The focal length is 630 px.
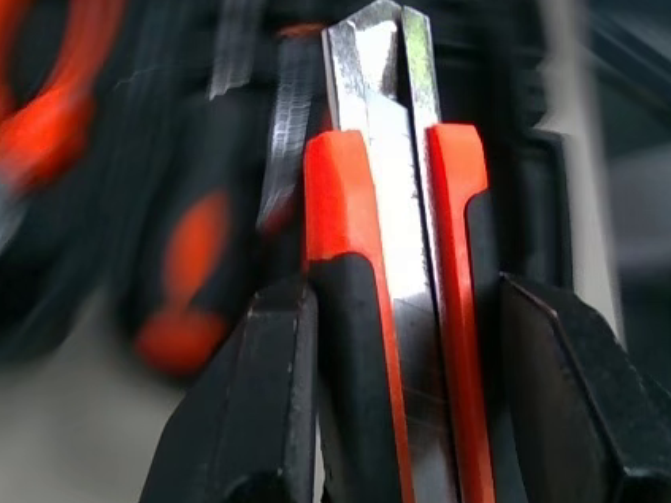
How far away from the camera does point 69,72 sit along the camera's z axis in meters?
0.203

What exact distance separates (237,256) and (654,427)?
0.449ft

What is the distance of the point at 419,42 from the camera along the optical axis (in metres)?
0.121

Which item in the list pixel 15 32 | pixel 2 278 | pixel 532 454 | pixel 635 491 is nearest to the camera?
pixel 635 491

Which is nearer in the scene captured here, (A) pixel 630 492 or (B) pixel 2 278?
(A) pixel 630 492

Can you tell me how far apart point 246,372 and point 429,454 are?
3.6 cm

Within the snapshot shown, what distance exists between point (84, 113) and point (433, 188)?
0.436ft

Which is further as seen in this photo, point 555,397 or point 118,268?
point 118,268

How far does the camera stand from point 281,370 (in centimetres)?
7.3

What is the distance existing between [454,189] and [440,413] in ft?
0.119

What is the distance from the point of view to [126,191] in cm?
18.7

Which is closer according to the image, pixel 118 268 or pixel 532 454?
pixel 532 454

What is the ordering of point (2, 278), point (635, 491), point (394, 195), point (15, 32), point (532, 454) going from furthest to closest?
point (15, 32) → point (2, 278) → point (394, 195) → point (532, 454) → point (635, 491)

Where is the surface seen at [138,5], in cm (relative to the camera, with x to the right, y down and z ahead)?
(-6.7, -8.5, 21.9)

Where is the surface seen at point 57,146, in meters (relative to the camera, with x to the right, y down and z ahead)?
(-0.082, -0.031, 0.189)

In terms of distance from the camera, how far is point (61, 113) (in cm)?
19.4

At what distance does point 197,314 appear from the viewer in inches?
6.62

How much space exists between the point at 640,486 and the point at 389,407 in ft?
0.126

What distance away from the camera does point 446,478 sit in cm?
9.4

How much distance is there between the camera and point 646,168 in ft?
1.398

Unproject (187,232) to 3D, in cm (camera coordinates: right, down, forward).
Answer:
(-4.2, -0.5, 18.0)

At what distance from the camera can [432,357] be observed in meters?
0.097

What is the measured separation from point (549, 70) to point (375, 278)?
20.3 cm
